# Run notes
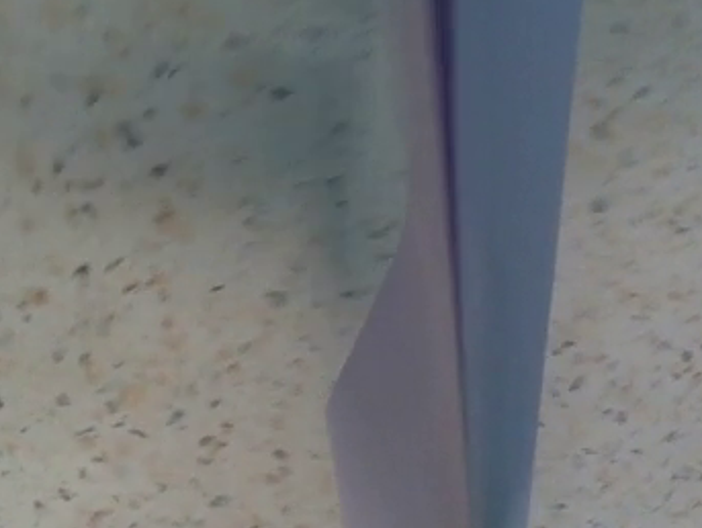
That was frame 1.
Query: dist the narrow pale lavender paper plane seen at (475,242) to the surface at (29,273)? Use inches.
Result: 3.6 in
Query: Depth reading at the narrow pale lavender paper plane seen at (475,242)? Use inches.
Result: 7.2 in
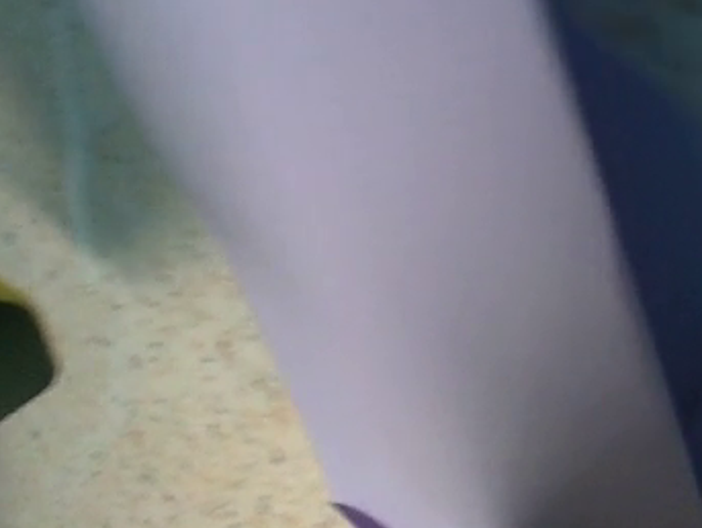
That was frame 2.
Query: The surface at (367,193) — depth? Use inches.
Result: 4.7 in
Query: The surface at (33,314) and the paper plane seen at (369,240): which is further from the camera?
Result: the surface at (33,314)
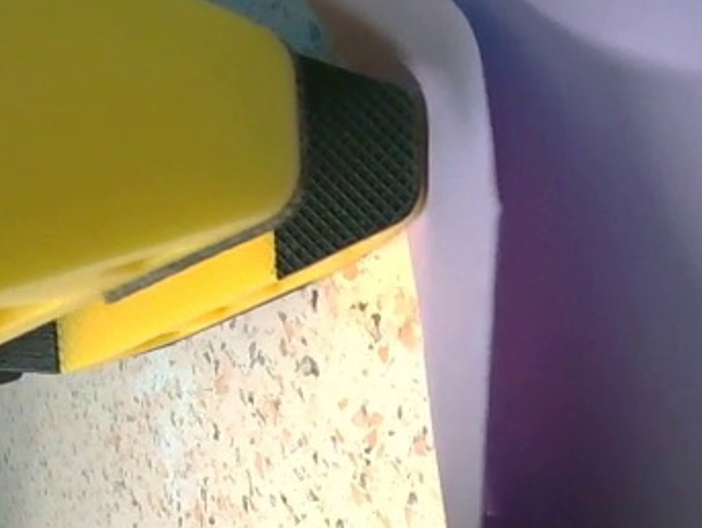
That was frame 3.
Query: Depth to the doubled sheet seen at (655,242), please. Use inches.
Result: 2.9 in
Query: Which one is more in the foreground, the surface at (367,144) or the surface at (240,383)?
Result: the surface at (367,144)
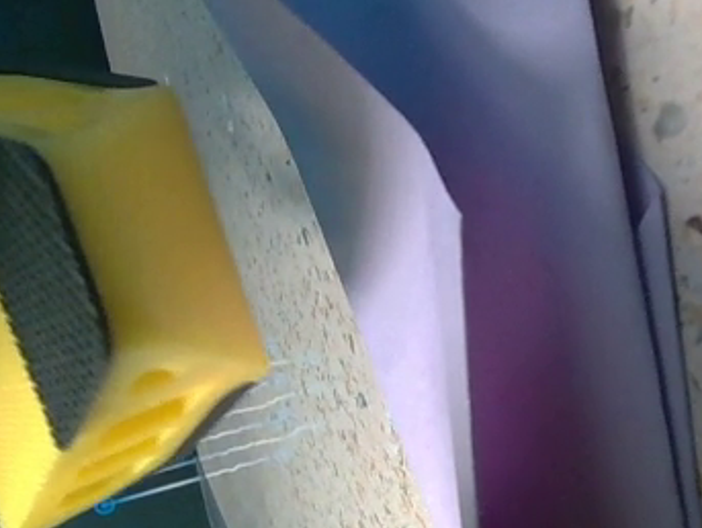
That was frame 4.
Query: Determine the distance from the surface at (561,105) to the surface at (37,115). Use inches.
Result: 1.7 in
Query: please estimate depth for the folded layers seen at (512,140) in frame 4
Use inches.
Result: 2.8 in
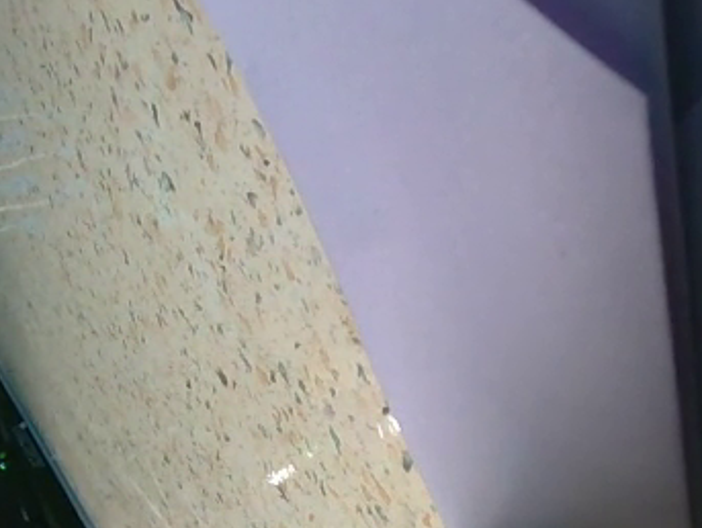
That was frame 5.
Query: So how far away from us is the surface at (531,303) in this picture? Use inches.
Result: 2.7 in
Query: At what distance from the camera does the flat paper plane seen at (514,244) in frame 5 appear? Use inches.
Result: 2.6 in
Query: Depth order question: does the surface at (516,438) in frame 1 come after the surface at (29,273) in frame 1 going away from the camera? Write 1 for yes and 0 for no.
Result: 1
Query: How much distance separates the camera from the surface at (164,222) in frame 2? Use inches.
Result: 6.9 in
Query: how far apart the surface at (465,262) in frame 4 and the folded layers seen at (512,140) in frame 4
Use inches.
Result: 0.6 in
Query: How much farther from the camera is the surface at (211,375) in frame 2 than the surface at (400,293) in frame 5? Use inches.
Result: 3.6 in
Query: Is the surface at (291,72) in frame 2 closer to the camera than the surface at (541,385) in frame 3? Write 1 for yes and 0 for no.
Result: 0
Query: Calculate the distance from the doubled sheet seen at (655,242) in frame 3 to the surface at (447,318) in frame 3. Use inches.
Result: 1.3 in
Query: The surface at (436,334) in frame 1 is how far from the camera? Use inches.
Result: 7.1 in
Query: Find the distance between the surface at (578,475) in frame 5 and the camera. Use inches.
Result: 2.7 in
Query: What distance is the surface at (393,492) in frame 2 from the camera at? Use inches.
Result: 5.3 in
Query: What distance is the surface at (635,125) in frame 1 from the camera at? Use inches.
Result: 7.3 in
